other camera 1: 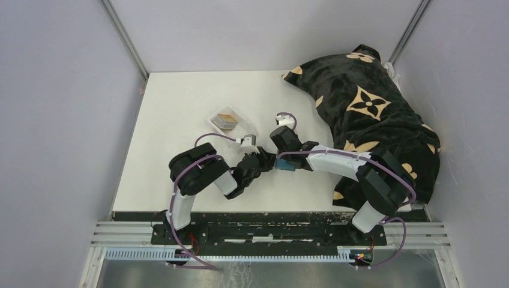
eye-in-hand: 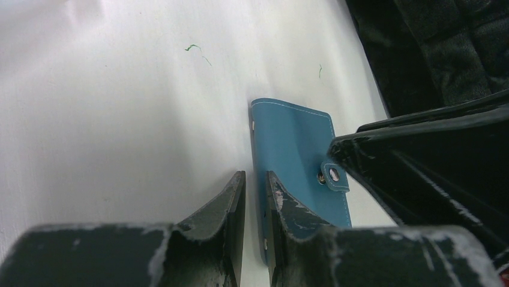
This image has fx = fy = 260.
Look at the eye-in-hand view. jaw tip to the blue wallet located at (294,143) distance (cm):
3.9
